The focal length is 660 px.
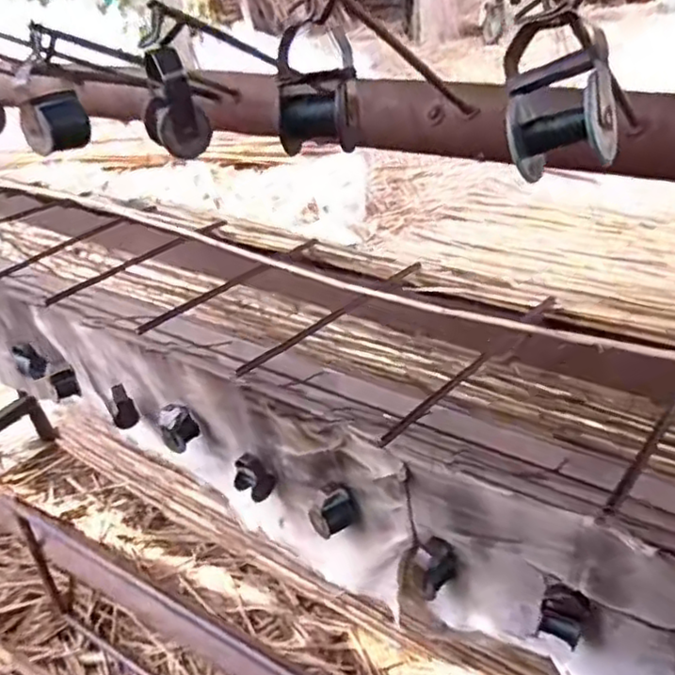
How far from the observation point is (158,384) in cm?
110.2

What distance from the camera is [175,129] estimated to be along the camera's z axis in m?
0.525

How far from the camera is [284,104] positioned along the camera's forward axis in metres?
0.451

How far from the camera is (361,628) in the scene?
130.8 cm

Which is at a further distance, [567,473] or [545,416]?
[545,416]

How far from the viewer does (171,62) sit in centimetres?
51.5

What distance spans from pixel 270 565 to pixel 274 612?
102 millimetres

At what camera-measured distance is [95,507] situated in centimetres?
155.1

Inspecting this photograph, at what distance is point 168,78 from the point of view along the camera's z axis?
51.1cm

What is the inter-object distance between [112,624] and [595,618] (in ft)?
3.507

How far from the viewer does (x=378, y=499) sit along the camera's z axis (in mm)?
849

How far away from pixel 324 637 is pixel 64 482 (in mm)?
908

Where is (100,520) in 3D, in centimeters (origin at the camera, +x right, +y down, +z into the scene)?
(-56.4, 43.7, 154.6)

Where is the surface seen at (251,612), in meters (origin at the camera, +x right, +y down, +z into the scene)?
(-0.190, 0.611, 1.427)

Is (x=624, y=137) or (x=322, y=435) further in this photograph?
(x=322, y=435)

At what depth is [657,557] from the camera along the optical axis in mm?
612

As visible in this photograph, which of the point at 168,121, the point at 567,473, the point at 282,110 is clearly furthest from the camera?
the point at 567,473

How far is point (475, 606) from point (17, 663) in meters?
0.980

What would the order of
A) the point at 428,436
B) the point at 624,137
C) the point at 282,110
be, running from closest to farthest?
1. the point at 282,110
2. the point at 624,137
3. the point at 428,436

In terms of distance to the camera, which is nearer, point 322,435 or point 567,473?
point 567,473

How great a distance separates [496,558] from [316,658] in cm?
64.7

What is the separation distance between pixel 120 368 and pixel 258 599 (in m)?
0.635

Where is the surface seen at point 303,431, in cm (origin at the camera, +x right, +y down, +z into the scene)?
(-4.5, 12.6, 87.0)
